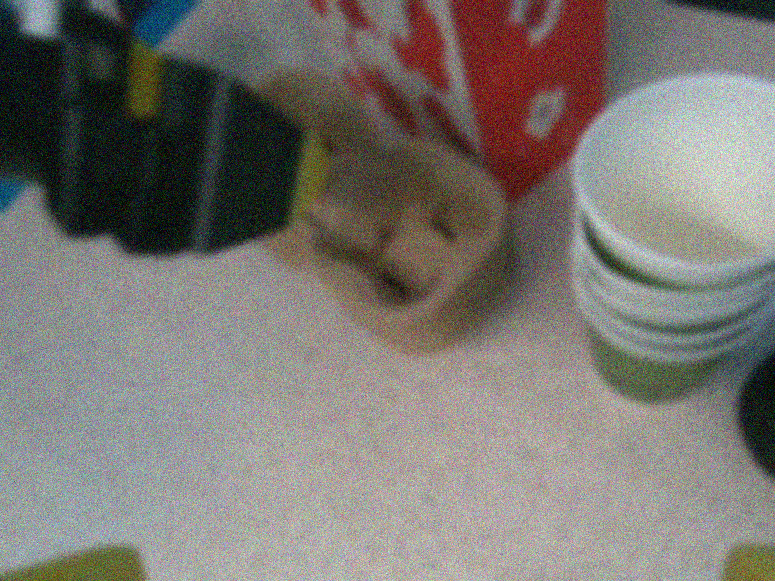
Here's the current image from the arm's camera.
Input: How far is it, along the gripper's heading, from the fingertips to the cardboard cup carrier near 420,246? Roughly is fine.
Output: 30 cm
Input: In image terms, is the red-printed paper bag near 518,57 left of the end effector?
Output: nope
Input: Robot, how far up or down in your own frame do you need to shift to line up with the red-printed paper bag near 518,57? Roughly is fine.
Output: up 8 cm
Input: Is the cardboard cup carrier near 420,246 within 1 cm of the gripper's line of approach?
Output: nope
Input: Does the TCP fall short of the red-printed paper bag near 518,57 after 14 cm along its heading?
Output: yep
